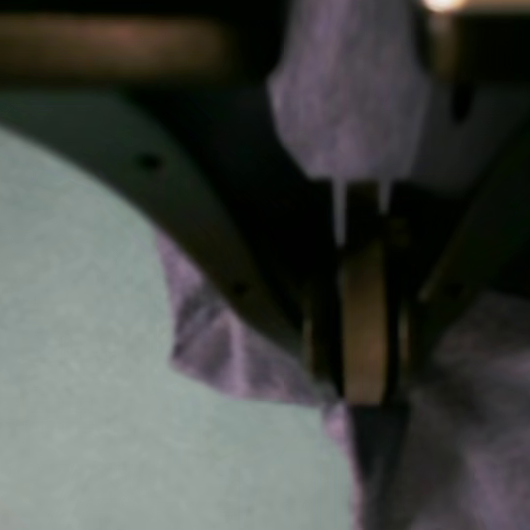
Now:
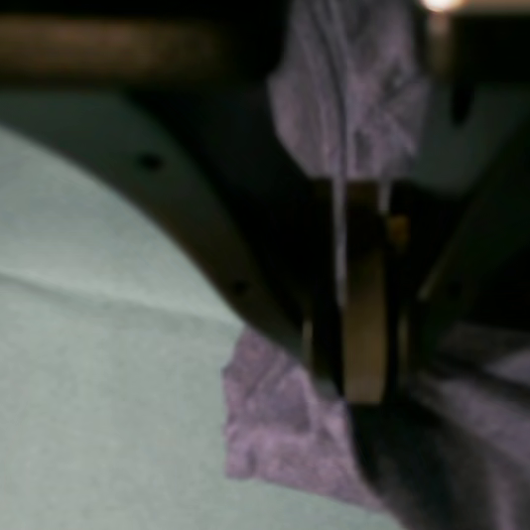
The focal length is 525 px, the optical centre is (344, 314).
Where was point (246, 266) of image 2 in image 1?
on the gripper
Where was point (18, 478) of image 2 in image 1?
out of view
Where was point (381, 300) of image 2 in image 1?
on the gripper
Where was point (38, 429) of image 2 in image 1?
out of view
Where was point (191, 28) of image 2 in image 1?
on the gripper
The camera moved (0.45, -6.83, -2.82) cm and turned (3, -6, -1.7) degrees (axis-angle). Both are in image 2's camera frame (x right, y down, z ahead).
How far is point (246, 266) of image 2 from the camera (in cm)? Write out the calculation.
Match in image 1: it moves with the camera, so can't triangulate
Estimated depth ≈ 7.5 cm
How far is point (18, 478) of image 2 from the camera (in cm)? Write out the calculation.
Match in image 1: out of view, so can't triangulate
Estimated depth ≈ 26.7 cm
